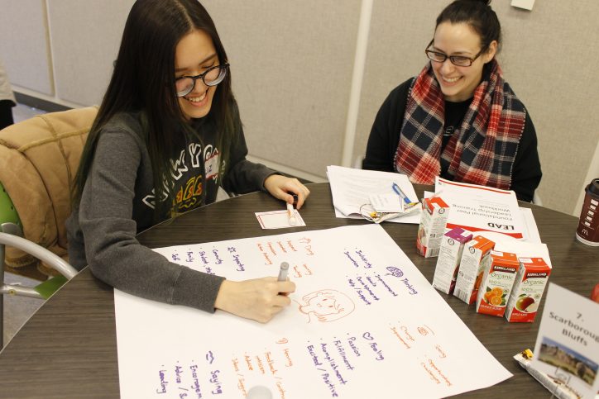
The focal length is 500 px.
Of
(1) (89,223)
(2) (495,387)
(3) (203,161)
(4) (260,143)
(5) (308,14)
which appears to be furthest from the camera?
(4) (260,143)

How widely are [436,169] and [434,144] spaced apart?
9cm

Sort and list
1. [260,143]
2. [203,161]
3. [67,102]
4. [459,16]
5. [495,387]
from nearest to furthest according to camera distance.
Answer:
[495,387] < [203,161] < [459,16] < [260,143] < [67,102]

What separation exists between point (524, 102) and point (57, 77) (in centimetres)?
302

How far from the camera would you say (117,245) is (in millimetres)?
927

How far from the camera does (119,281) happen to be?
0.89m

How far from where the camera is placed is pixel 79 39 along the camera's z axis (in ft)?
10.8

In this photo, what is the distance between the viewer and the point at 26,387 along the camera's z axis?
69cm

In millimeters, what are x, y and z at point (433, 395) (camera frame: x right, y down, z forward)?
(196, 286, 735)

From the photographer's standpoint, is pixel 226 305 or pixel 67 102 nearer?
pixel 226 305

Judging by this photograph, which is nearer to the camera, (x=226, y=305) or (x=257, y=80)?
(x=226, y=305)

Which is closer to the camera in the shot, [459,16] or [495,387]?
[495,387]

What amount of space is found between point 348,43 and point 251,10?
1.88ft

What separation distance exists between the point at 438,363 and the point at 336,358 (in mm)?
162

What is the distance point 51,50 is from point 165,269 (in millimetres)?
3165

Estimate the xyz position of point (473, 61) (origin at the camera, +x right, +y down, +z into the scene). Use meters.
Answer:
(0.55, -0.43, 1.58)

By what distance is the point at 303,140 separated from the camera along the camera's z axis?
2914mm

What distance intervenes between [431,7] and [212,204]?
63.4 inches

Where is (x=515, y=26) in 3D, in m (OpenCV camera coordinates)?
(0.94, -0.75, 2.20)

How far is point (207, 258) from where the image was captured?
100cm

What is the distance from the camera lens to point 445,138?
174 centimetres

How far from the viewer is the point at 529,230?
4.02ft

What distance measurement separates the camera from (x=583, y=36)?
210 centimetres
